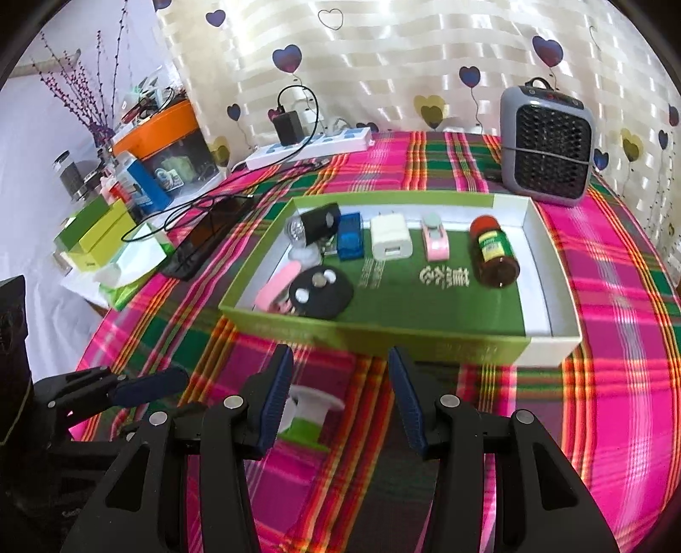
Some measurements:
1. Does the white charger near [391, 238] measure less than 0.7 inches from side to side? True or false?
False.
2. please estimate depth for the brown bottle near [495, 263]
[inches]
6.1 inches.
